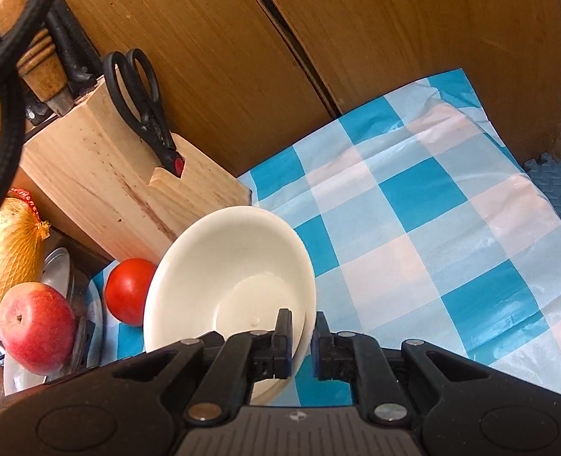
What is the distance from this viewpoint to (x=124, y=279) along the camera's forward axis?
0.288 metres

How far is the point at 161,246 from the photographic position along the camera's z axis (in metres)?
0.304

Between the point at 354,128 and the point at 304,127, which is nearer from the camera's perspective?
the point at 354,128

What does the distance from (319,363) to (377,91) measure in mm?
303

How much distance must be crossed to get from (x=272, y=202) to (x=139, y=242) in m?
0.142

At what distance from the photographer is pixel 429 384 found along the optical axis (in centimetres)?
6.3

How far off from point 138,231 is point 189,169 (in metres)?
0.077

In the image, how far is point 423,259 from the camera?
208 millimetres

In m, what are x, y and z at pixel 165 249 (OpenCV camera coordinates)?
(-0.117, 0.020, 0.307)

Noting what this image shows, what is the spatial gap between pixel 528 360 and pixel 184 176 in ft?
0.971

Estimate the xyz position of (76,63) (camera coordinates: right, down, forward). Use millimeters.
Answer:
(-148, -119, 170)

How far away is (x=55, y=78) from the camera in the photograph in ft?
0.507

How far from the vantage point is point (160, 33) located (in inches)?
9.15

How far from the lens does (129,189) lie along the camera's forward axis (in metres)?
0.239

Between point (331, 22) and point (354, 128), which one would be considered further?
point (354, 128)

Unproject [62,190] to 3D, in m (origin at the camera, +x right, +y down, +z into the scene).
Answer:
(-0.197, -0.037, 0.236)

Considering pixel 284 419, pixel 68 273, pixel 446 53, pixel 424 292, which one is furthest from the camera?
pixel 68 273

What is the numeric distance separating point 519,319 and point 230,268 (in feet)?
0.608

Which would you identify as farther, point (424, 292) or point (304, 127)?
point (304, 127)

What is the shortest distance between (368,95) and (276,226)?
0.757ft

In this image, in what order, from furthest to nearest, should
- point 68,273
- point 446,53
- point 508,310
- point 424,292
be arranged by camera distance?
point 68,273 → point 446,53 → point 424,292 → point 508,310

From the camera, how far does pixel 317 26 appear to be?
0.249 m

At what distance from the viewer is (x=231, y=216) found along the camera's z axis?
17.6 cm
